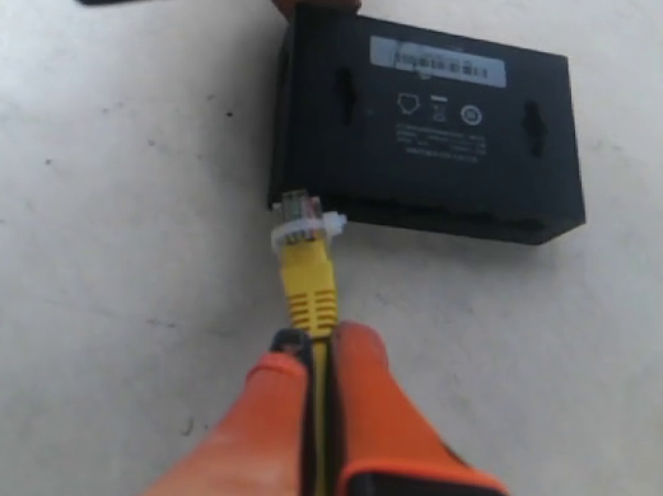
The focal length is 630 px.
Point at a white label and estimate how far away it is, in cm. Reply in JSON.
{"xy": [430, 61], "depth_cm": 17.1}
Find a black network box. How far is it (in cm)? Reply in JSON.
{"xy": [416, 129], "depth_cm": 16.2}
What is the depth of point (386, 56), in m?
0.168
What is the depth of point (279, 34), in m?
0.190
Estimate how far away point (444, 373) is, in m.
0.164
